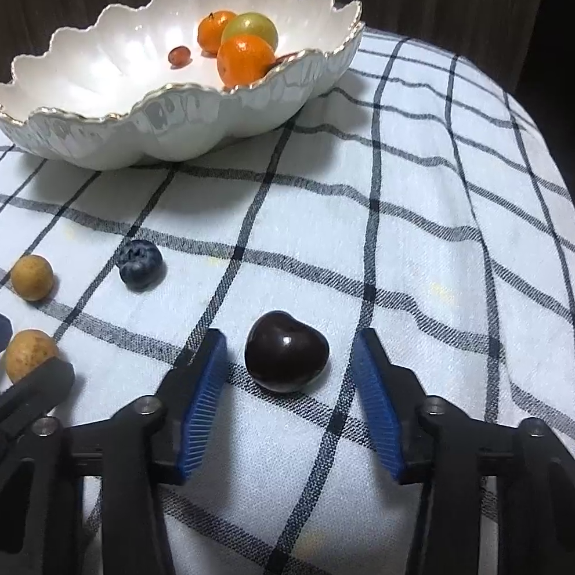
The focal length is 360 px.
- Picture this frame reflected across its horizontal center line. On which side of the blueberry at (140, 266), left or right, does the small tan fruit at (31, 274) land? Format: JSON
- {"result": "left"}
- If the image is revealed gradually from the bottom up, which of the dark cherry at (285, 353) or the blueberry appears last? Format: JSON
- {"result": "the blueberry"}
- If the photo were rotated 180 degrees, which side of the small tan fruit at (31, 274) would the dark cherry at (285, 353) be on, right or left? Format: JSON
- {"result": "left"}
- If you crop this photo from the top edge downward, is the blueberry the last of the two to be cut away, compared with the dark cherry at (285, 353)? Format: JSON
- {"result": "no"}
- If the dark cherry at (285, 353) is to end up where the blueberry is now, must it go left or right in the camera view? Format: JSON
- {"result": "left"}
